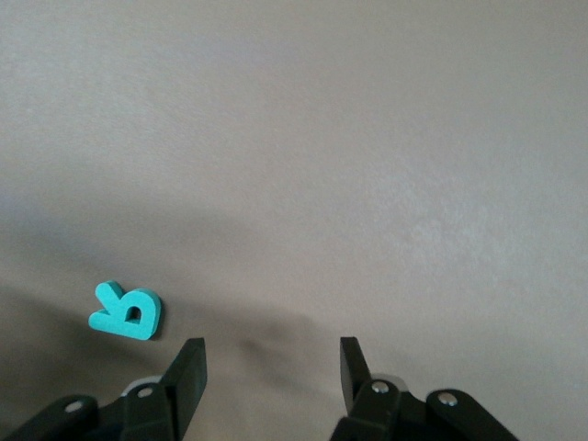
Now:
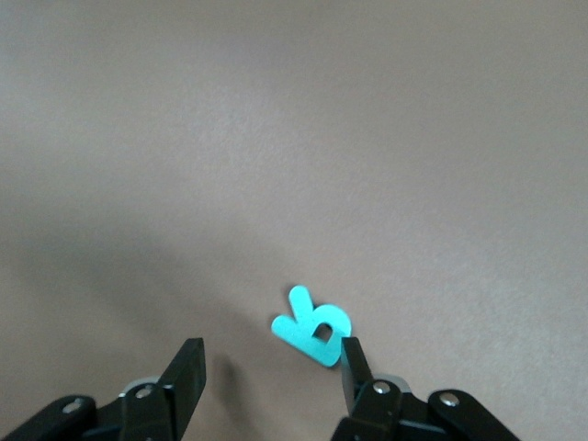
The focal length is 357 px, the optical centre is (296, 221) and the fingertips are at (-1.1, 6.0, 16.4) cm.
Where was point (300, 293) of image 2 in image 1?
[104, 288]
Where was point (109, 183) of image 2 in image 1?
out of view
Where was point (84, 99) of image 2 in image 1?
out of view
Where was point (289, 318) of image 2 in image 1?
[102, 312]
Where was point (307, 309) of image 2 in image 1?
[113, 299]
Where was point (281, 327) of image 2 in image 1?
[97, 321]
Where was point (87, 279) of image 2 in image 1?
out of view
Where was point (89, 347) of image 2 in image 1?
out of view
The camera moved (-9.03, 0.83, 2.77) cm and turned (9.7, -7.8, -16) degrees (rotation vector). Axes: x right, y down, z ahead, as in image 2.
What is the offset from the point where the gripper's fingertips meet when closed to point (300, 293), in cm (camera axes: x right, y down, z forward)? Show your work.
Match in image 1: (104, 288)
Lens distortion: small
Without the rotation = (104, 288) rotated by (-9.7, 7.8, 16) degrees = (139, 297)
Parallax in x = 139 - 300 = -161 px
Pixels from centre = 139 - 296 = -157 px
Depth = (focal length * move right - pixels from centre * move ahead) / parallax = (357 * (-9.03) - (-157) * 2.77) / (-161) = (-3223.71 - (-434.89)) / (-161) = -2788.82 / (-161) = 17.3 cm
Right of the camera = (x - centre x) * depth / focal length = (300 - 296) * 17.3 / 357 = 0.2 cm
Down from the camera = (y - centre y) * depth / focal length = (293 - 221) * 17.3 / 357 = 3.5 cm
Offset = (right, down, depth) - fingertips = (0.2, 3.5, 17.3) - (-1.1, 6.0, 16.4) = (1.3, -2.5, 0.9) cm
Would closing now pinch that exact spot? no
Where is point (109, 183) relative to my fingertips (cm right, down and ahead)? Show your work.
Match in image 1: out of view, so can't triangulate
Depth ~ 19.8 cm
Right of the camera = (x - centre x) * depth / focal length = (109 - 296) * 19.8 / 357 = -10.4 cm
Down from the camera = (y - centre y) * depth / focal length = (183 - 221) * 19.8 / 357 = -2.1 cm
Offset = (right, down, depth) - fingertips = (-10.4, -2.1, 19.8) - (-1.1, 6.0, 16.4) = (-9.3, -8.1, 3.4) cm
Would closing now pinch that exact spot? no
